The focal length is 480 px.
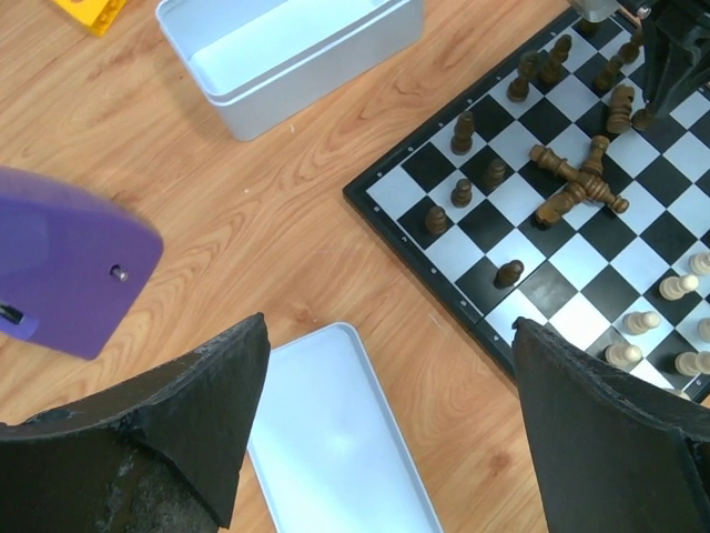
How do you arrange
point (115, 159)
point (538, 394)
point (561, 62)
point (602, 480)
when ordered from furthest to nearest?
point (115, 159)
point (561, 62)
point (538, 394)
point (602, 480)

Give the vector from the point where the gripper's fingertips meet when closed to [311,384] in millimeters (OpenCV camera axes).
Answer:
(-42, 66, 200)

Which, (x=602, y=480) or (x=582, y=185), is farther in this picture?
(x=582, y=185)

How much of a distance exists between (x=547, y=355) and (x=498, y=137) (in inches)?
11.36

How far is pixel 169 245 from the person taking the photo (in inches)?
15.28

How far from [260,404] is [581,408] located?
288 millimetres

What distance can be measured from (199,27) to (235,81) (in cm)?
5.0

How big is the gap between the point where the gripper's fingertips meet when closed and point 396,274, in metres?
0.217

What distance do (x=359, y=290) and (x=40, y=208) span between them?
0.671 feet

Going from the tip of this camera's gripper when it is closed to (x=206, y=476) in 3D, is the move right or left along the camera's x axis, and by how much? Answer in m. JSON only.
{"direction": "left", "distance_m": 0.041}

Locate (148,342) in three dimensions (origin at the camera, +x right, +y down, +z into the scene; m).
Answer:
(-0.154, 0.057, 0.371)

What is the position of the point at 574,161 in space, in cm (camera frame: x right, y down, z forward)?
(16.8, -8.1, 35.6)

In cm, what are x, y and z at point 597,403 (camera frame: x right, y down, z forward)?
(4.5, 2.6, 8.6)

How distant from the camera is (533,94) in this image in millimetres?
373

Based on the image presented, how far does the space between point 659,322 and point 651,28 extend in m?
0.192

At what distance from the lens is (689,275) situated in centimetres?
30.2

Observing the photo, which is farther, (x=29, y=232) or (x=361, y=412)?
(x=361, y=412)

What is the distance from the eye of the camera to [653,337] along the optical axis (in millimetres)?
318

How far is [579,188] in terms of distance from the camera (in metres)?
0.334

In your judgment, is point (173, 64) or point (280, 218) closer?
point (280, 218)

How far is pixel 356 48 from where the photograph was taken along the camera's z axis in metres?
0.373

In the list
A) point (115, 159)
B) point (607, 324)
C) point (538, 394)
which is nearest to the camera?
point (538, 394)

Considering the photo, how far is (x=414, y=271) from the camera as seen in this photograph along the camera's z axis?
354 mm

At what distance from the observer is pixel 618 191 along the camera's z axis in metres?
0.347

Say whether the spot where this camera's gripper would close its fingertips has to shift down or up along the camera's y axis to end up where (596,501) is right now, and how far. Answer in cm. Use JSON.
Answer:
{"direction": "down", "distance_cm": 2.5}

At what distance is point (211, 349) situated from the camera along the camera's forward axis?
11.4 cm

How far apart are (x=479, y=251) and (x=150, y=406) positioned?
0.969ft
